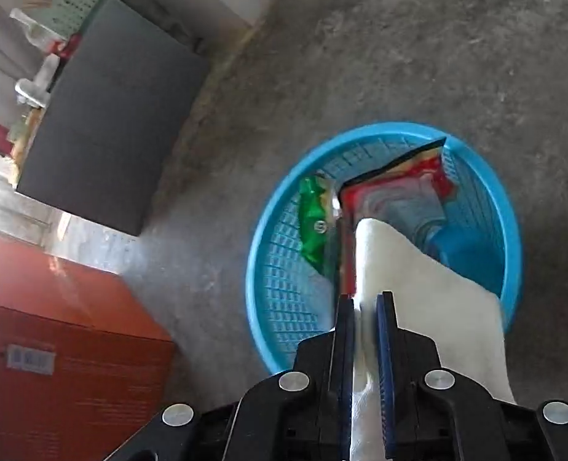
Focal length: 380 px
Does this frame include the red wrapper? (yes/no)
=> Yes.
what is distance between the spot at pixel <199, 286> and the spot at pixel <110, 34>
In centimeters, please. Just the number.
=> 67.8
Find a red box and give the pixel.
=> <69, 353>
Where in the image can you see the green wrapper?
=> <315, 217>
